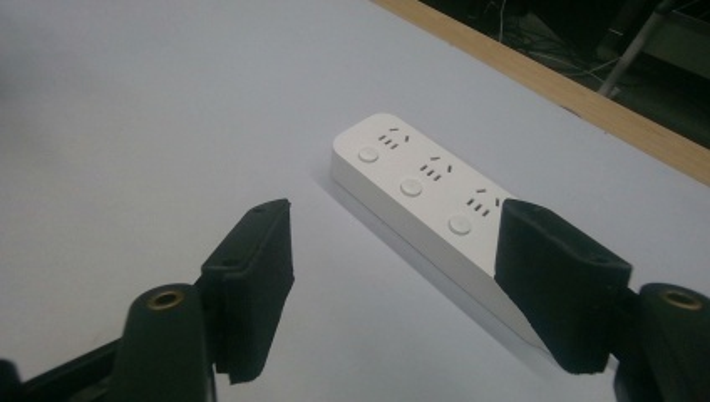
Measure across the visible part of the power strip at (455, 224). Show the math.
Physical size ≈ 7.2 cm
Opposite edges: (428, 257), (492, 181)
Size in the image = √((492 - 428)² + (257 - 181)²) = 99 px
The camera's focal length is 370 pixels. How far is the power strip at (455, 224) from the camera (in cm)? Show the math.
Distance = focal length × physical size / size in the image = 370 × 7.2 / 99 = 26.9 cm
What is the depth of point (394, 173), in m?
0.258
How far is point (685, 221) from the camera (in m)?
0.293
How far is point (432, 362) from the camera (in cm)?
21.2
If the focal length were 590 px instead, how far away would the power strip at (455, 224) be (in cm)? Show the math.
Distance = focal length × physical size / size in the image = 590 × 7.2 / 99 = 42.9 cm
